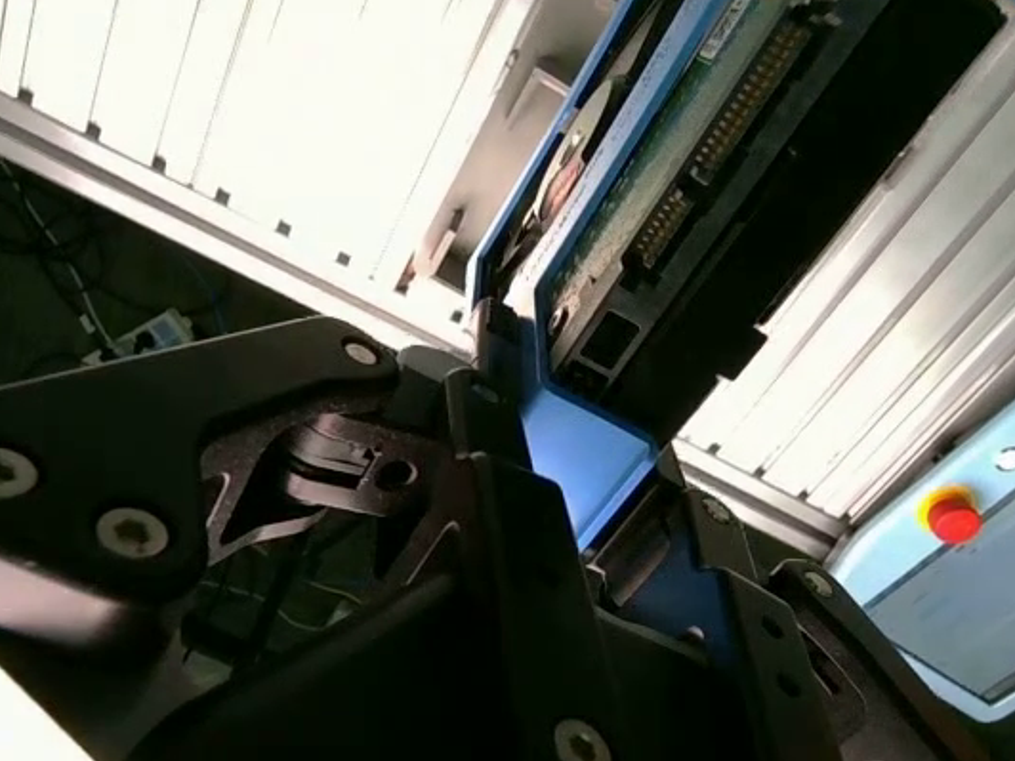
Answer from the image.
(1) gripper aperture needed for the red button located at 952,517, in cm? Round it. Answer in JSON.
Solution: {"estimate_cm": 3}
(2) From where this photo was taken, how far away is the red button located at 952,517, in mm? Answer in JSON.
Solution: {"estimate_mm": 477}
